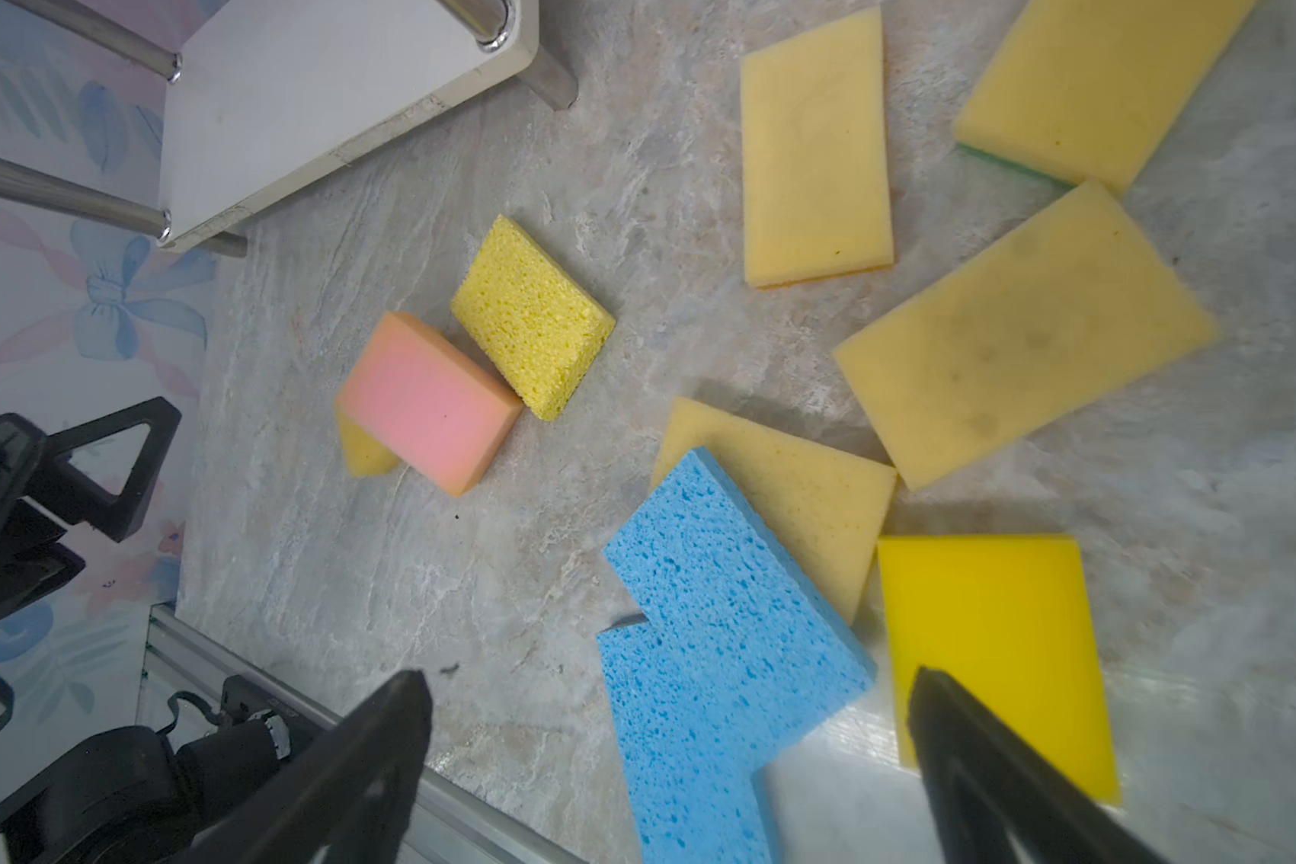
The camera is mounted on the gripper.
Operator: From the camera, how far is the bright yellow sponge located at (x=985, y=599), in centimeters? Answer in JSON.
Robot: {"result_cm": 19.9}
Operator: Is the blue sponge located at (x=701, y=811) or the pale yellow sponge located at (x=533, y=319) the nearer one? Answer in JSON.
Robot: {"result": "blue sponge"}
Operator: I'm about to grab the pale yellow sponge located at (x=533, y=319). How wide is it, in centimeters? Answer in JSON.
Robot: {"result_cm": 7.9}
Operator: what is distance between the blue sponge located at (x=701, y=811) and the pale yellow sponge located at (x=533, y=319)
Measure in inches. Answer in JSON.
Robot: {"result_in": 10.9}
